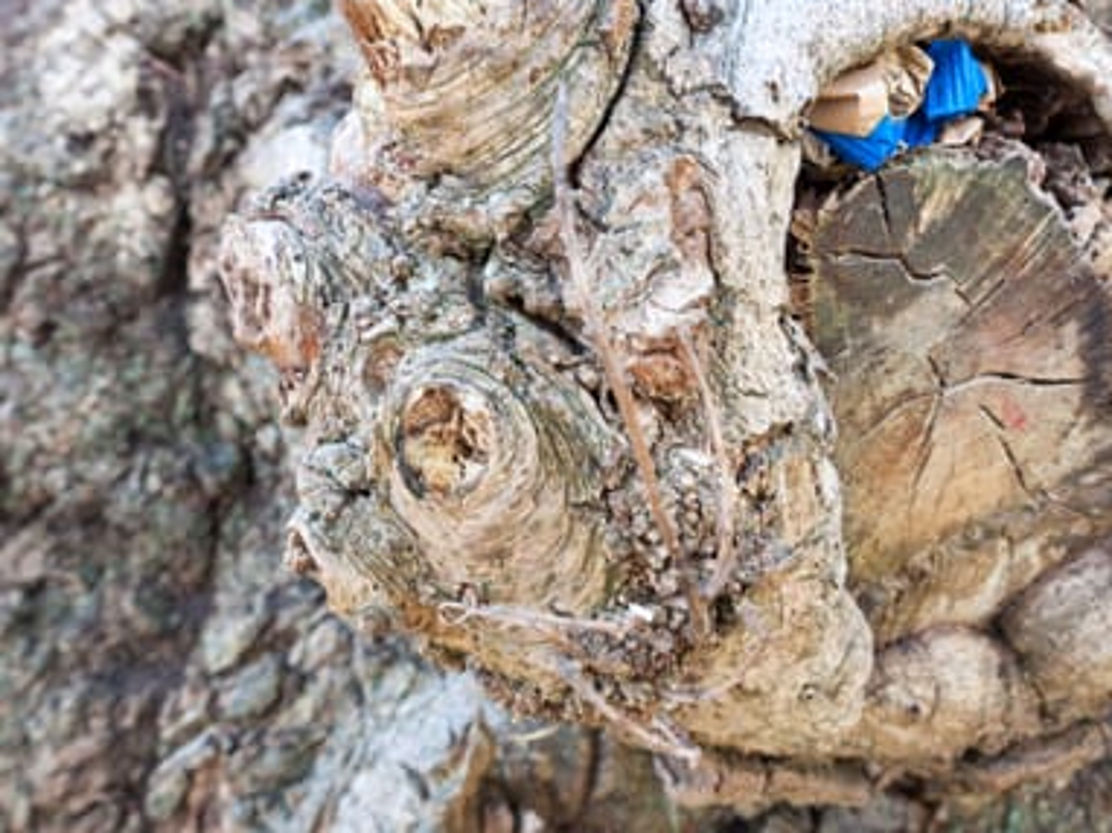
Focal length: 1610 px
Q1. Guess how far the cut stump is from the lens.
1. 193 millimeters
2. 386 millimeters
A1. 2. 386 millimeters

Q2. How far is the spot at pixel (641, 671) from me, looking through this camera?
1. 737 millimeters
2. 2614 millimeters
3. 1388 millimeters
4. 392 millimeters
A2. 4. 392 millimeters

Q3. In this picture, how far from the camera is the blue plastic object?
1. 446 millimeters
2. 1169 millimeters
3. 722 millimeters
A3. 1. 446 millimeters

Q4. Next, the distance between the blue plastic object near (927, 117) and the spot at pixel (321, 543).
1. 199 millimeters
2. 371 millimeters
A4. 1. 199 millimeters

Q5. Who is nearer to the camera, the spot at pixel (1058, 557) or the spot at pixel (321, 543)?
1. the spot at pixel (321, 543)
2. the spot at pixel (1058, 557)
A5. 1. the spot at pixel (321, 543)

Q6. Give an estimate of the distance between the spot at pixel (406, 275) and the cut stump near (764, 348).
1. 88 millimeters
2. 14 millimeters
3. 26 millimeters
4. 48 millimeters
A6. 1. 88 millimeters

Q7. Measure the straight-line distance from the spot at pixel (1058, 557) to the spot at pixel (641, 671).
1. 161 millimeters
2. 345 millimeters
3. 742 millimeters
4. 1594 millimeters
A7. 1. 161 millimeters

